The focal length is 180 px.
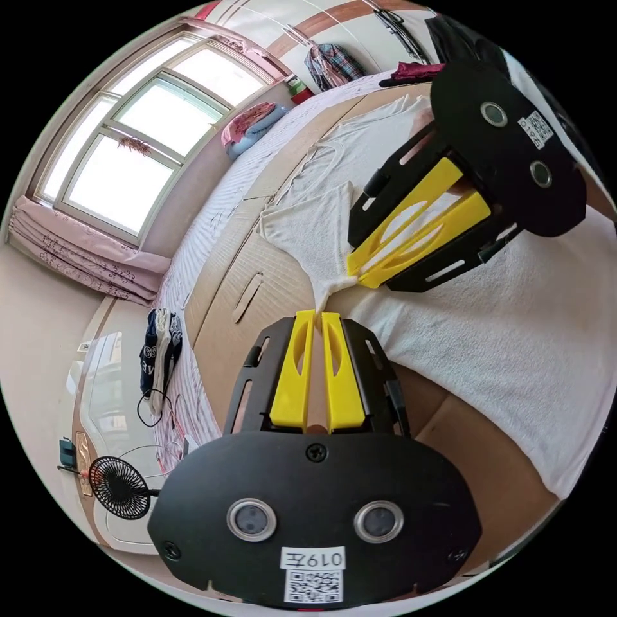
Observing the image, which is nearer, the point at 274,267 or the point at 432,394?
the point at 432,394

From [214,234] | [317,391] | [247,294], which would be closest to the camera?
[317,391]

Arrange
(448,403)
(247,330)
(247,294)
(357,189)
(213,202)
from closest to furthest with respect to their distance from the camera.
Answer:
(448,403) < (357,189) < (247,330) < (247,294) < (213,202)

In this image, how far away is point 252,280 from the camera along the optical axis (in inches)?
17.58

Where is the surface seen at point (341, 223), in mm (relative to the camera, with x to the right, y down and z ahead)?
(56, -160, 304)

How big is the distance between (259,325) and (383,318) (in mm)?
256

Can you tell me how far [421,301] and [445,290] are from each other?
3.2 centimetres

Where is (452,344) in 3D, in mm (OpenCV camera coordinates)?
(151, 34, 156)

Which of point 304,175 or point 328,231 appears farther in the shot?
point 304,175

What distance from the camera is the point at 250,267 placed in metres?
0.473

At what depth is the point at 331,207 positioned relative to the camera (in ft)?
1.090

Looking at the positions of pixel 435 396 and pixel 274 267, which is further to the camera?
pixel 274 267

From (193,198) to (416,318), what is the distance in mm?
2883

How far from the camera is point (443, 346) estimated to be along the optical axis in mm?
162

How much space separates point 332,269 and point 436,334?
181 mm

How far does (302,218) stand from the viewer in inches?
15.11

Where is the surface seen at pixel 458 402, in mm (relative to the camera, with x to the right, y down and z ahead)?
(155, 95, 138)

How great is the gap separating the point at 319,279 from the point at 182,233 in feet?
8.780

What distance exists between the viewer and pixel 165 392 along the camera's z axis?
2.390ft

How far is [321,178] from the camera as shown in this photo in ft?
1.269

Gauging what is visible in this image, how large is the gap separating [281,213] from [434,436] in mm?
548

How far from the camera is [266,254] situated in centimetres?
44.0

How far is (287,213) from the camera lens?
1.407 ft
